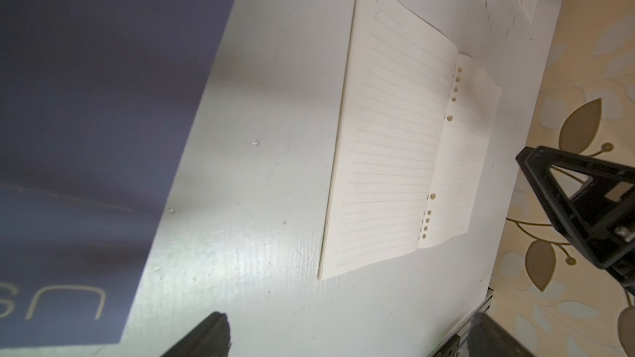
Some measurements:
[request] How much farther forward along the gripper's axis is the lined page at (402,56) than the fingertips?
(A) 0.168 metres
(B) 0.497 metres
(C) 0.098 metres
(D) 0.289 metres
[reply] (A) 0.168 metres
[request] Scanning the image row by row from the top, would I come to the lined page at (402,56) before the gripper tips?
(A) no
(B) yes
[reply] (B) yes
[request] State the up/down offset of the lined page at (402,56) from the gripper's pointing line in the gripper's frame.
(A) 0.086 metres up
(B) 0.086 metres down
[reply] (A) 0.086 metres up
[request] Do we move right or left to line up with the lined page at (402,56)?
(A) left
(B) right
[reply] (B) right
